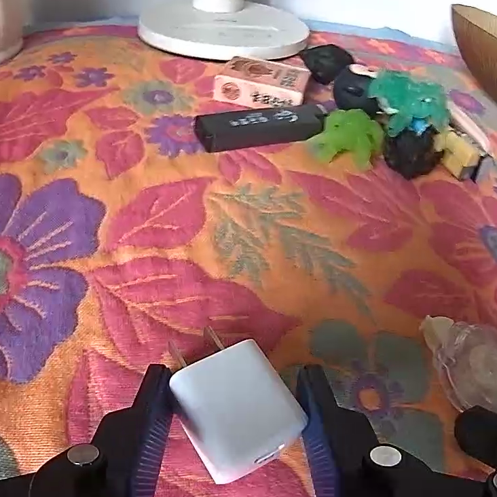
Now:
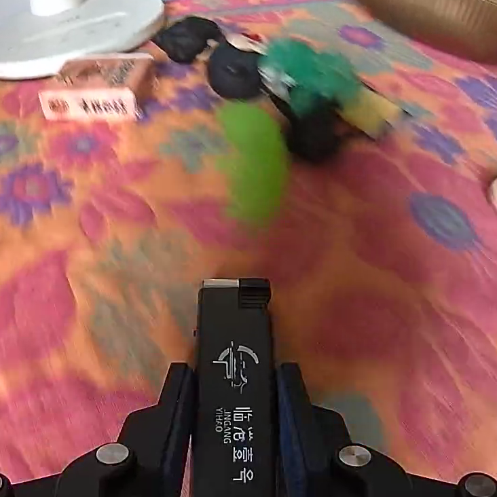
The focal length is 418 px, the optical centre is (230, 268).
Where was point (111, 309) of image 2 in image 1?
[234, 228]
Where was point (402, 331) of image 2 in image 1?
[456, 311]
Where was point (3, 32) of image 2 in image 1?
[163, 13]
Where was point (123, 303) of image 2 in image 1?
[245, 226]
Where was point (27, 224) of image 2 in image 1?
[174, 155]
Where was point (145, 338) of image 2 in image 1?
[258, 254]
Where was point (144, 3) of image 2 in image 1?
[294, 26]
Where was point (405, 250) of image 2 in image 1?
[469, 258]
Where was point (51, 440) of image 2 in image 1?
[160, 307]
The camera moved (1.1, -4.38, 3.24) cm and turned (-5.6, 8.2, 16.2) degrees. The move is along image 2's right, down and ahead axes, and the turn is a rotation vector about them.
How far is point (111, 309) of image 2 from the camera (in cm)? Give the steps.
In image 1: (234, 228)
Lens distortion: small
Corrected for the turn = (234, 228) rotated by (5.6, -8.2, -16.2) degrees = (157, 195)
Shift in y = 195 − 309 = -114 px
Pixels from centre = 195 − 268 = -73 px
Depth = (focal length × move down − pixels from centre × move ahead) / shift = (418 × (-4.38) − (-73) × 3.24) / (-114) = (-1830.84 − (-236.52)) / (-114) = -1594.32 / (-114) = 14.0 cm
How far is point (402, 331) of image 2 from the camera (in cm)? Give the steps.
In image 1: (456, 311)
Lens distortion: too large to triangulate
Depth by eye ≈ 13.7 cm
